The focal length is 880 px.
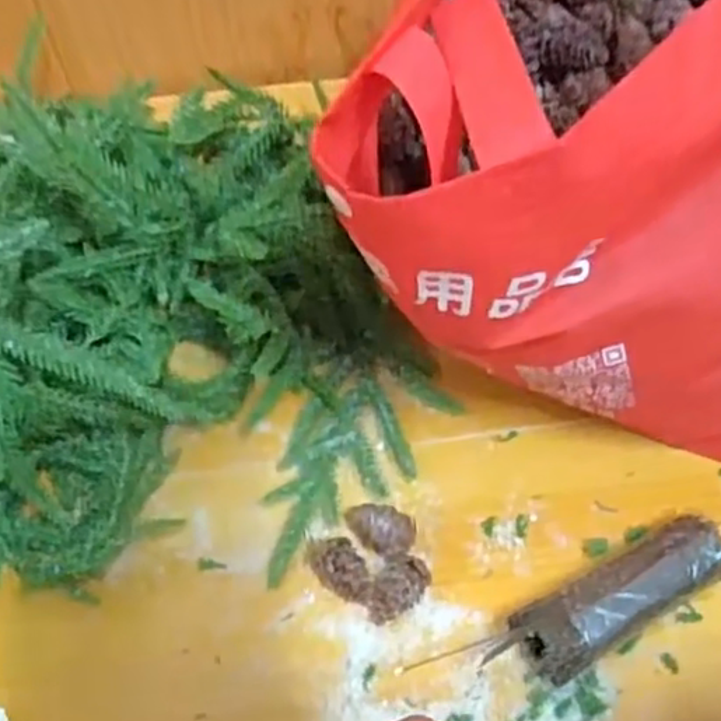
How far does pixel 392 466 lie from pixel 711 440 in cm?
16.5

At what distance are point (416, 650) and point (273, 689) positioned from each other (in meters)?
0.069

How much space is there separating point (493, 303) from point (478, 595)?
15.6 centimetres

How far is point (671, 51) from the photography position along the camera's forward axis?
30.6 centimetres

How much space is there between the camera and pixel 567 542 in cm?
42.9

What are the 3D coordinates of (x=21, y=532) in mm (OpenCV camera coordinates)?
(-162, 85, 428)

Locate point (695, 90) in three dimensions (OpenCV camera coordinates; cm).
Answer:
(11.7, -9.0, 32.0)

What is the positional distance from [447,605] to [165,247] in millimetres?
229

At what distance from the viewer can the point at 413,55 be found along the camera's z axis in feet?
1.038

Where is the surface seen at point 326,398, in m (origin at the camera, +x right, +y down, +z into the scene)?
(-0.018, 0.024, 0.487)

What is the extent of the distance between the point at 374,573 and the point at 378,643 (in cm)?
3.5

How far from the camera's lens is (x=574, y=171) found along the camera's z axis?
0.950ft

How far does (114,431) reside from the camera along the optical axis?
0.430 metres

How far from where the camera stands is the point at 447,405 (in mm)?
484

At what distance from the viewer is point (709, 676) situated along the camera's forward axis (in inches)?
15.08

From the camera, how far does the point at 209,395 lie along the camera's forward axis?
0.468 m

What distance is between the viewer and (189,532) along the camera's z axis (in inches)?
17.58
